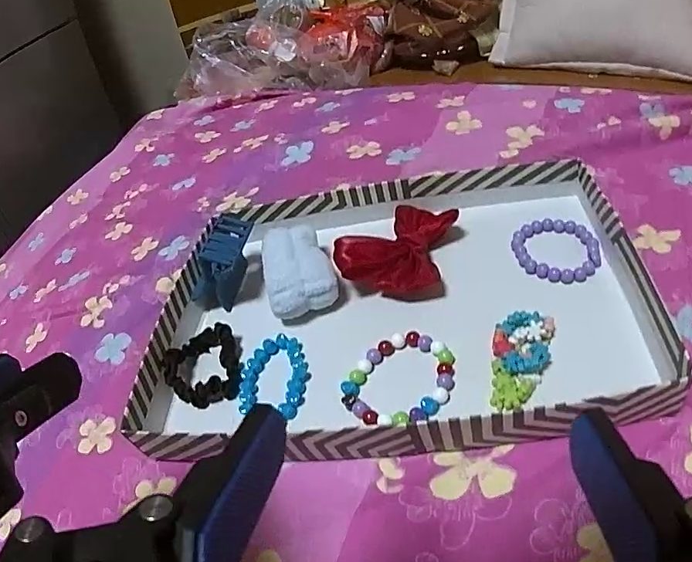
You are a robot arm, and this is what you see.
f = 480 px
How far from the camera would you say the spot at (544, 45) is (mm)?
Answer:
691 millimetres
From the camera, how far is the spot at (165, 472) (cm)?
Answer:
27.5 centimetres
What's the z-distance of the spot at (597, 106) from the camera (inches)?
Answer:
18.6 inches
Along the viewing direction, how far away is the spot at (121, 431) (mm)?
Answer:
259 millimetres
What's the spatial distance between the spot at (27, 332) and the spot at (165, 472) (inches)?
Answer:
12.6 inches
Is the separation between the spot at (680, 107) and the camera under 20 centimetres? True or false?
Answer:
false
